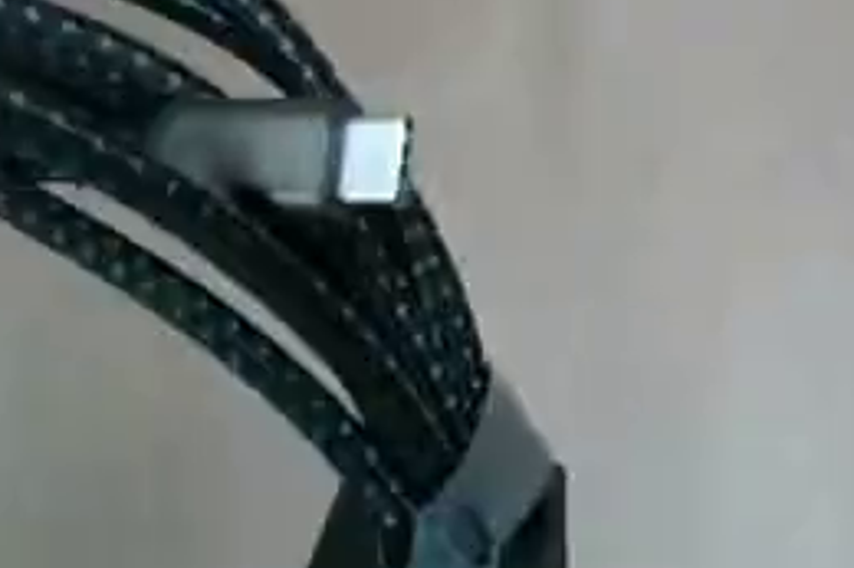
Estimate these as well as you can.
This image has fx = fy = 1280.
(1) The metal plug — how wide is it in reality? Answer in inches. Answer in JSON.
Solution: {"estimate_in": 0.5}
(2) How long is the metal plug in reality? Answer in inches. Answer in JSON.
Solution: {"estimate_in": 1.1}
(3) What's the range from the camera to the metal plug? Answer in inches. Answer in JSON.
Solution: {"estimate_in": 5.5}
